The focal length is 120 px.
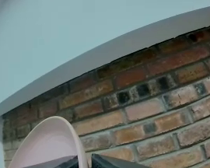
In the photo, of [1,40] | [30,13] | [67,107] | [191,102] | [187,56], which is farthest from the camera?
[1,40]

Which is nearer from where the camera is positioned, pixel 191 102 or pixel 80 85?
pixel 191 102

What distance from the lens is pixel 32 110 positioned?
48.8 centimetres

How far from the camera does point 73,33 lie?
0.33 metres

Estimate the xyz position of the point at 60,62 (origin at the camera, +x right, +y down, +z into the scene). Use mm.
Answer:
(-123, -64, 314)

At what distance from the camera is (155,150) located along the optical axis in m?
0.30

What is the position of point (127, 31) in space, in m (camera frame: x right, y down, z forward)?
(0.057, -0.128, 0.282)

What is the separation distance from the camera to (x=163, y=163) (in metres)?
0.28

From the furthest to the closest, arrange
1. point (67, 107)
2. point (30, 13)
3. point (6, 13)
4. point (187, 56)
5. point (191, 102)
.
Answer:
point (6, 13)
point (30, 13)
point (67, 107)
point (187, 56)
point (191, 102)

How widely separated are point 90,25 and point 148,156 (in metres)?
0.41

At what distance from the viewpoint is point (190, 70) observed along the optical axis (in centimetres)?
34.7

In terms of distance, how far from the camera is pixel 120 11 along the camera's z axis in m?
0.31

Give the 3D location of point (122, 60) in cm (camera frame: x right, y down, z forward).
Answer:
(6.3, -8.2, 42.6)

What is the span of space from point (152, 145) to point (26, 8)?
91.4 cm

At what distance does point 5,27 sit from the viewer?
23.25 inches

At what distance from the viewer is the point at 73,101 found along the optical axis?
0.43 metres

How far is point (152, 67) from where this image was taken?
38.7 cm

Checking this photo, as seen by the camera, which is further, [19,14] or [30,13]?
[19,14]

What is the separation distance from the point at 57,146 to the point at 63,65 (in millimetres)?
230

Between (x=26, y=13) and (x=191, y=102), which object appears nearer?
(x=191, y=102)

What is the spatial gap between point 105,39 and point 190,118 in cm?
32.3

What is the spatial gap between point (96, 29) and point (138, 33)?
108 millimetres

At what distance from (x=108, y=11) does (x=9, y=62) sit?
444mm
